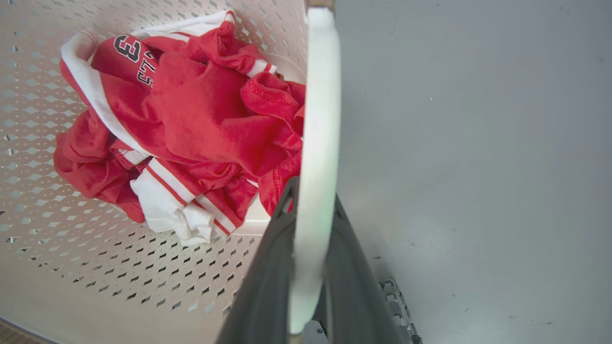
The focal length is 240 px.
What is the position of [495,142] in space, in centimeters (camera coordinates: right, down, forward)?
(25.8, -3.6, 31.0)

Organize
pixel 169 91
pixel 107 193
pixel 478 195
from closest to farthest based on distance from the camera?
pixel 169 91 < pixel 107 193 < pixel 478 195

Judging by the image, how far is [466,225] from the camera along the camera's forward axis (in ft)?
1.048

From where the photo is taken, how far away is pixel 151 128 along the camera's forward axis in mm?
188

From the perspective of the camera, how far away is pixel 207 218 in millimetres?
215

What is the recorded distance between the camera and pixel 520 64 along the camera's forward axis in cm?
30.3

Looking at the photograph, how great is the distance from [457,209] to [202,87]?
1.114 feet

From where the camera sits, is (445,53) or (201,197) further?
(445,53)

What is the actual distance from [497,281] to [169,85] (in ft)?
1.495

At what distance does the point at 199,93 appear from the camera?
163 millimetres

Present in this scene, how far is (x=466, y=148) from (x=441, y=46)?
138 millimetres

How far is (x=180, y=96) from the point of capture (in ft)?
0.542

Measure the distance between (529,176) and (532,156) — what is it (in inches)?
1.09

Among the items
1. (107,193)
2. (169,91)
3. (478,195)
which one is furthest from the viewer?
(478,195)

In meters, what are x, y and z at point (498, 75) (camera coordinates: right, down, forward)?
(0.259, -0.124, 0.303)

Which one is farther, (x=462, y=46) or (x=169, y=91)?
(x=462, y=46)

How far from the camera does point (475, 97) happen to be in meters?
0.306

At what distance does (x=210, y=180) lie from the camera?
0.215 meters

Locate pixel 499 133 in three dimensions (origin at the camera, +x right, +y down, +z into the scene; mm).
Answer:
(263, -49, 309)

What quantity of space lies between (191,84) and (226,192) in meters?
0.110

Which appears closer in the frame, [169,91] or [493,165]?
[169,91]

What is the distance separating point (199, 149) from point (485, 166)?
0.351 meters

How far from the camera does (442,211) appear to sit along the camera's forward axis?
0.322 meters
